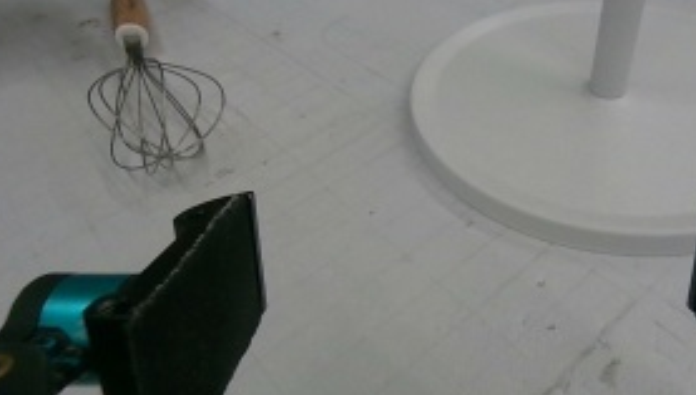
- How far is the whisk at 154,111 from where the picture was taken?
A: 339 mm
B: 201 mm
C: 119 mm
- A
- Please compute the straight-line distance between the point at 594,157 and the whisk at 154,111.
A: 79 mm
B: 443 mm
C: 140 mm
D: 249 mm
- D
- How far is the point at 526,28 from where the picture was taken?
A: 687 mm
B: 1439 mm
C: 328 mm
D: 157 mm
- C
- Does the camera see the point at 79,235 at a greater distance than the point at 152,122?
A: Yes
B: No
- B
